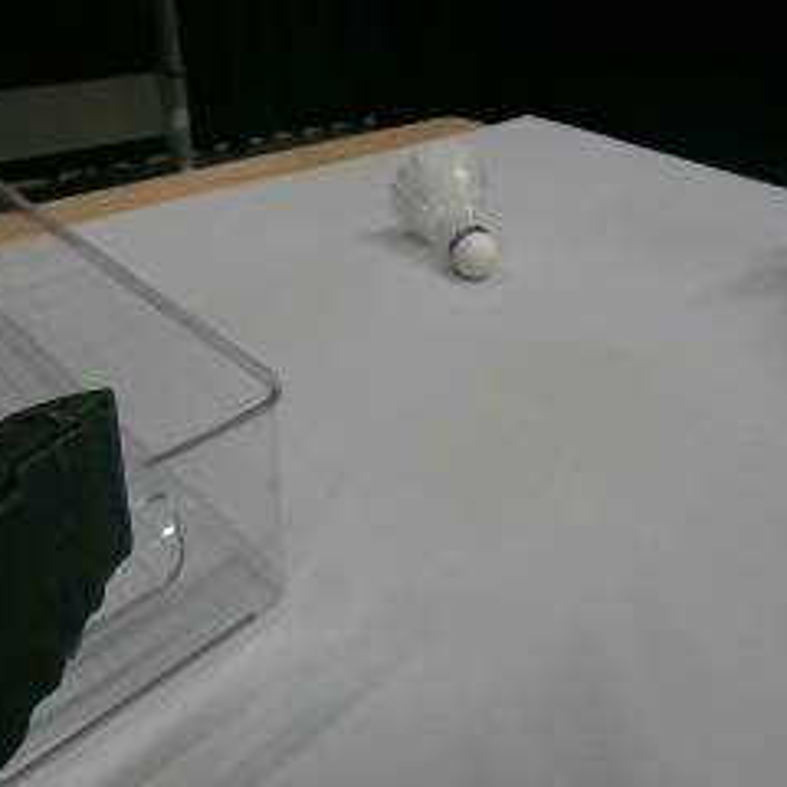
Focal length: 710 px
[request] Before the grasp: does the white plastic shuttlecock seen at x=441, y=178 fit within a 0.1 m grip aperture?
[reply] yes
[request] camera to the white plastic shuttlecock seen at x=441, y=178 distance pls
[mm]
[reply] 411
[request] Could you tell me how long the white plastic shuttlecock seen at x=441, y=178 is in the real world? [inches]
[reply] 2.7
